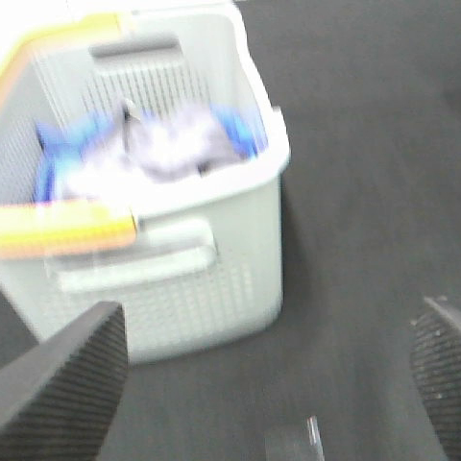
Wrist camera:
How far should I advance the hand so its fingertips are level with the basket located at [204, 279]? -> 24.1 cm.
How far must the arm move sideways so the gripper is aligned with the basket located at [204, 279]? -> Left: 5.0 cm.
